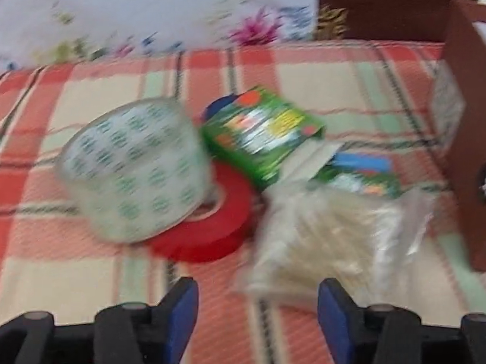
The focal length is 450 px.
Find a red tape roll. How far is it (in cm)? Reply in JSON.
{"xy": [208, 235], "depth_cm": 23.8}
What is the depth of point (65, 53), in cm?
42.0
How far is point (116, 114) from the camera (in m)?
0.27
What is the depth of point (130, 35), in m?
0.42
